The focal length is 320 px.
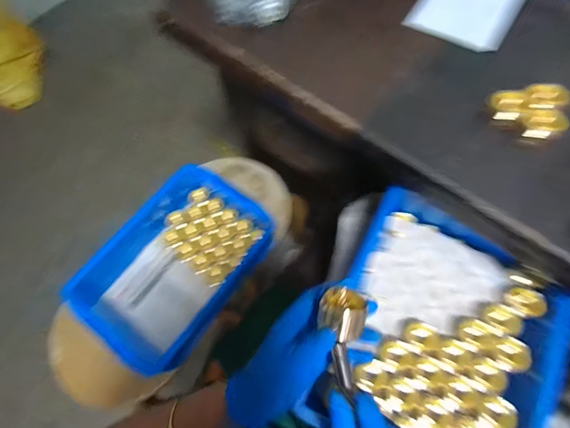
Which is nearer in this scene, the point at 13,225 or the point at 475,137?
the point at 475,137

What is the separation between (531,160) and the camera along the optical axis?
412mm

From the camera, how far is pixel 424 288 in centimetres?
48.1

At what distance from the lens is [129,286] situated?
2.207ft

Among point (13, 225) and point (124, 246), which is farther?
point (13, 225)

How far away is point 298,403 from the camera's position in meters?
0.368

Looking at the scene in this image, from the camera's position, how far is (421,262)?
487mm

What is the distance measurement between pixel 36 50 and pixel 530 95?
191.7 cm

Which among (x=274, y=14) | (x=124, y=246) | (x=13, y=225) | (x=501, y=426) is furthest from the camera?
(x=13, y=225)

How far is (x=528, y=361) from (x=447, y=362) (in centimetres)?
9.5

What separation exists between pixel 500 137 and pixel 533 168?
0.189ft

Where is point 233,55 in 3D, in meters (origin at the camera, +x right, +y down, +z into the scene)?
(-0.078, -0.240, 0.487)

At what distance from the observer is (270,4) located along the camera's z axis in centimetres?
48.9

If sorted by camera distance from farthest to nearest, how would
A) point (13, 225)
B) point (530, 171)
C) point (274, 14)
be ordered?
point (13, 225) > point (274, 14) > point (530, 171)

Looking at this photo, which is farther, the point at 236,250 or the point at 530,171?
the point at 236,250

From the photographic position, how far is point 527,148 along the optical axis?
16.20 inches

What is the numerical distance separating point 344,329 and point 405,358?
0.636 ft

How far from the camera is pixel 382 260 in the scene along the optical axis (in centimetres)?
49.2

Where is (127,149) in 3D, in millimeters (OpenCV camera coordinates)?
(-735, -302, 1496)

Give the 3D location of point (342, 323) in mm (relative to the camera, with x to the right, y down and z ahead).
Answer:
(49, 94, 277)

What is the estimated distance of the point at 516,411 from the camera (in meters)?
0.378

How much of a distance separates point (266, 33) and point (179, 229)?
41.8 centimetres

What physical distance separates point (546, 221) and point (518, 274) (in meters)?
0.091
